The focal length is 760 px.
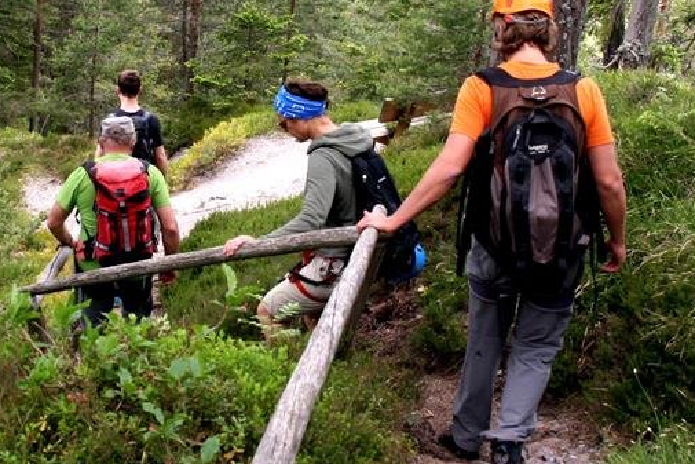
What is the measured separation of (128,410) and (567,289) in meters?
2.11

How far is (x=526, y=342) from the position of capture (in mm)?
4036

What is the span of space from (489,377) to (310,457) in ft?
4.00

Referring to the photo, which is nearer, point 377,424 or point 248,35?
point 377,424

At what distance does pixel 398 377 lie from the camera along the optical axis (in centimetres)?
481

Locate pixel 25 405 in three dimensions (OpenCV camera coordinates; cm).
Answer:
(-146, 79, 336)

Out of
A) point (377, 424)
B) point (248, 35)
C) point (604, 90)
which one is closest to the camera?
point (377, 424)

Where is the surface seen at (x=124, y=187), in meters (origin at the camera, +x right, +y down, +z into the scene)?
(-1.51, -0.30, 5.03)

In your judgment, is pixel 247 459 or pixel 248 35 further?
pixel 248 35

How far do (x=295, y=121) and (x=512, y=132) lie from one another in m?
1.56

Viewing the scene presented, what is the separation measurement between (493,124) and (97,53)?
2073cm

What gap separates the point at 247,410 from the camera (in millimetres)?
3349

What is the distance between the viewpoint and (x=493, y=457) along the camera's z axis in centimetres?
415

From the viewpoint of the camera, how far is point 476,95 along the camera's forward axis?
3544 mm

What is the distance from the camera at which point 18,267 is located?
8.69 metres

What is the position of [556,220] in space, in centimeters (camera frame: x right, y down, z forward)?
(88, -6, 343)

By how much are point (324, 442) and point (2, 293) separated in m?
5.55

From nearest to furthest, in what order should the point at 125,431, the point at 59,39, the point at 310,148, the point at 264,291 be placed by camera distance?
the point at 125,431
the point at 310,148
the point at 264,291
the point at 59,39

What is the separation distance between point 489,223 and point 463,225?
25cm

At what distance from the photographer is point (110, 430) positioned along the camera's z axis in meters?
3.13

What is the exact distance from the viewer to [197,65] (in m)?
20.9

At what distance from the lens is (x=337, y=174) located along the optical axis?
451cm

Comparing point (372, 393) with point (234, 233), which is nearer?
point (372, 393)
